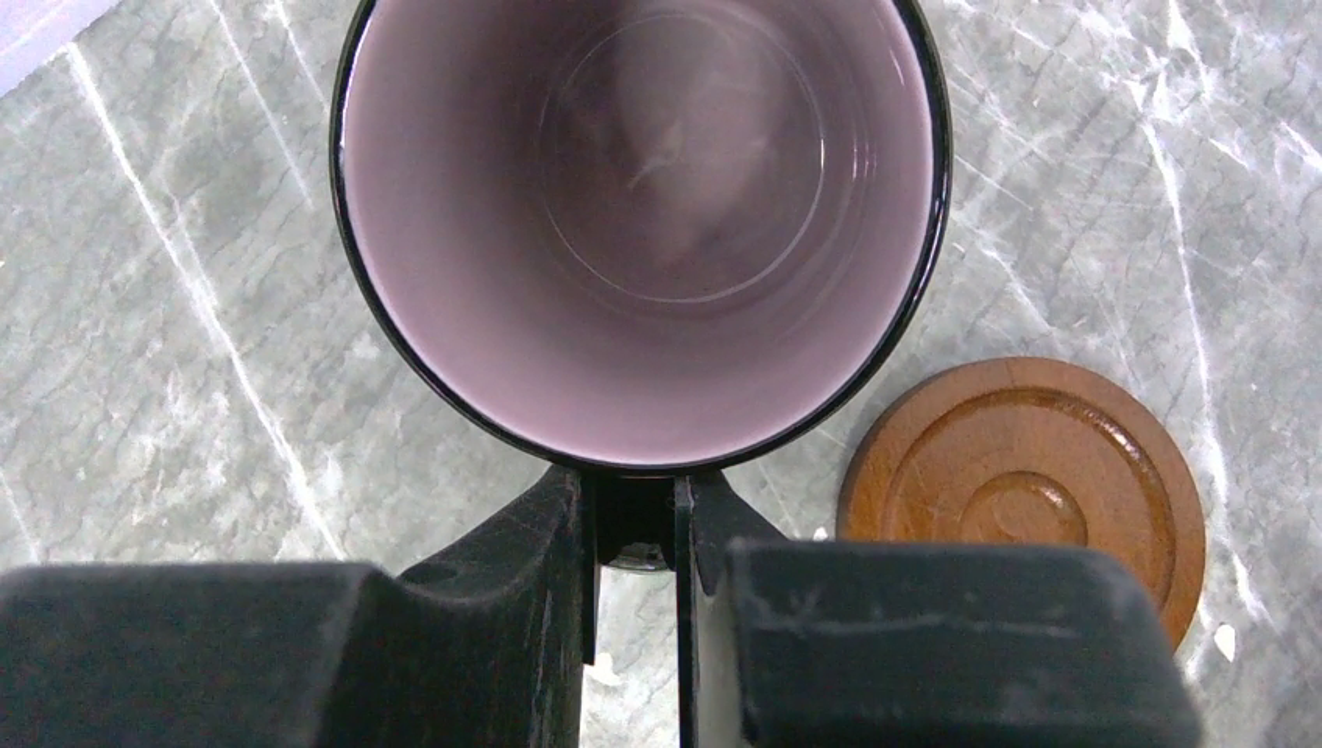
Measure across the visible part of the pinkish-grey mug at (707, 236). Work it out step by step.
Actual span ≈ 8.3 cm
Opposite edges: (343, 236), (940, 236)
Span in pixels = 940 - 343 = 597 px
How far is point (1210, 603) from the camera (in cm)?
21.1
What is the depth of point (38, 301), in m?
0.201
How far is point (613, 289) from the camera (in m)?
0.129
